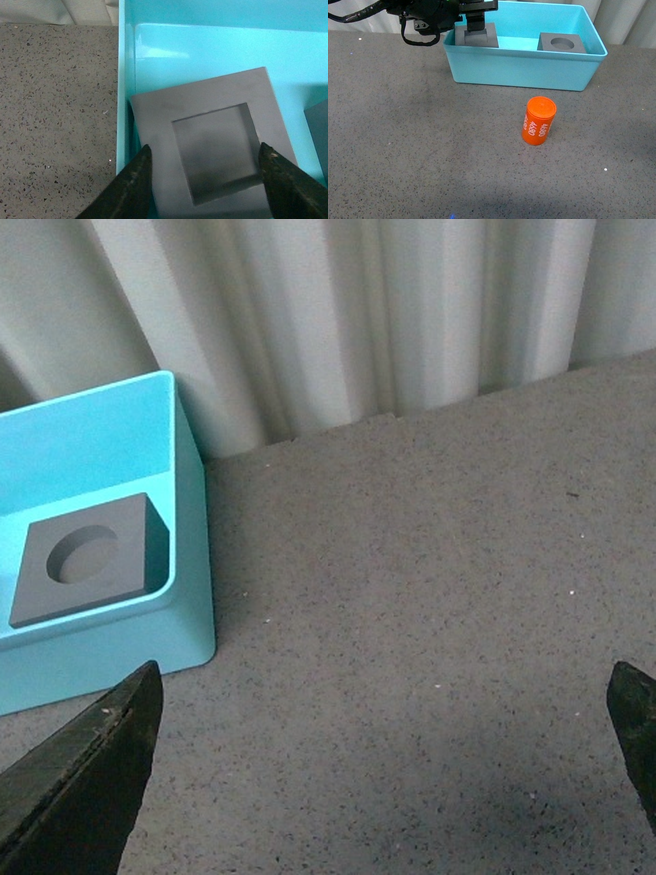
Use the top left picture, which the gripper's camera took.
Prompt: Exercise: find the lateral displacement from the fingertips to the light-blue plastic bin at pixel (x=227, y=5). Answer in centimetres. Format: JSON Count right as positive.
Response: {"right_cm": 4.2}

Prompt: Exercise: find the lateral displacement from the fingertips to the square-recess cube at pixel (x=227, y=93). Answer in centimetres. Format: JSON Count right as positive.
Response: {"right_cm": 2.2}

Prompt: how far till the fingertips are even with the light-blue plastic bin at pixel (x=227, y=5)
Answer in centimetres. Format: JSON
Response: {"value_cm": 19.9}

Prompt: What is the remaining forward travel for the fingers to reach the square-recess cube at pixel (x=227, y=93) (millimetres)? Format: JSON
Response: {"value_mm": 63}

